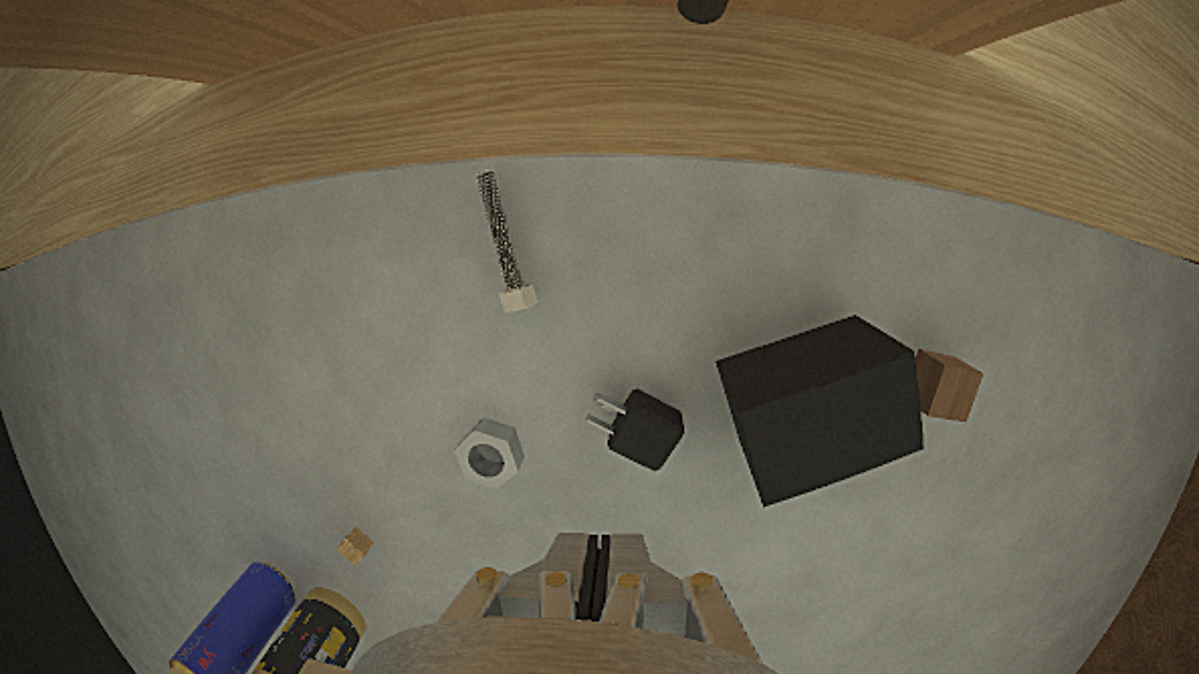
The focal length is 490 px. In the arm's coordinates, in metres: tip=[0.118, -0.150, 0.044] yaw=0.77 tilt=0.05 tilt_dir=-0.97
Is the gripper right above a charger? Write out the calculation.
Charger: pixel (640, 428)
Where the gripper would land: (623, 373)
Offset right in the picture ≈ 0.009 m
Offset up in the picture ≈ -0.018 m
Picture right, in the arm's axes = (cos(yaw), sin(yaw)) = (cos(0.77), sin(0.77)) = (0.718, 0.696)
Picture up, in the arm's axes = (-sin(yaw), cos(yaw)) = (-0.696, 0.718)
Move = offset right · picture right + offset up · picture up = 0.009 · (0.718, 0.696) + (-0.018) · (-0.696, 0.718) = (0.019, -0.007) m
Goal = tip + move = (0.118, -0.150) + (0.019, -0.007) = (0.137, -0.157) m
Length of the move = √(0.019² + (-0.007)²) = 0.02025 m
Lined up (within 0.02 m)? 0.02025 ≥ 0.02, so no
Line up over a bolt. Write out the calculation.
Bolt: pixel (505, 249)
Where the gripper would land: (623, 373)
Offset right in the picture ≈ -0.055 m
Offset up in the picture ≈ 0.066 m
Picture right, in the arm's axes = (cos(yaw), sin(yaw)) = (cos(0.77), sin(0.77)) = (0.718, 0.696)
Picture up, in the arm's axes = (-sin(yaw), cos(yaw)) = (-0.696, 0.718)
Move = offset right · picture right + offset up · picture up = -0.055 · (0.718, 0.696) + 0.066 · (-0.696, 0.718) = (-0.085, 0.009) m
Goal = tip + move = (0.118, -0.150) + (-0.085, 0.009) = (0.033, -0.141) m
Length of the move = √((-0.085)² + 0.009²) = 0.085 m
Already lined up (within 0.02 m)? 0.085 ≥ 0.02, so no
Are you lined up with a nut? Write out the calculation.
Nut: pixel (485, 467)
Where the gripper would land: (623, 373)
Offset right in the picture ≈ -0.078 m
Offset up in the picture ≈ -0.054 m
Picture right, in the arm's axes = (cos(yaw), sin(yaw)) = (cos(0.77), sin(0.77)) = (0.718, 0.696)
Picture up, in the arm's axes = (-sin(yaw), cos(yaw)) = (-0.696, 0.718)
Move = offset right · picture right + offset up · picture up = -0.078 · (0.718, 0.696) + (-0.054) · (-0.696, 0.718) = (-0.018, -0.093) m
Goal = tip + move = (0.118, -0.150) + (-0.018, -0.093) = (0.100, -0.243) m
Length of the move = √((-0.018)² + (-0.093)²) = 0.095 m
Lined up (within 0.02 m)? 0.095 ≥ 0.02, so no
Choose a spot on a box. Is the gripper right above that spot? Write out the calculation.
Box: pixel (822, 406)
Where the gripper would land: (623, 373)
Offset right in the picture ≈ 0.082 m
Offset up in the picture ≈ 0.008 m (measured in the arm's xy plane; from this camera angle, the point appears below the landing spot)
Picture right, in the arm's axes = (cos(yaw), sin(yaw)) = (cos(0.77), sin(0.77)) = (0.718, 0.696)
Picture up, in the arm's axes = (-sin(yaw), cos(yaw)) = (-0.696, 0.718)
Move = offset right · picture right + offset up · picture up = 0.082 · (0.718, 0.696) + 0.008 · (-0.696, 0.718) = (0.053, 0.063) m
Goal = tip + move = (0.118, -0.150) + (0.053, 0.063) = (0.171, -0.087) m
Length of the move = √(0.053² + 0.063²) = 0.082 m
Lined up (within 0.02 m)? 0.082 ≥ 0.02, so no
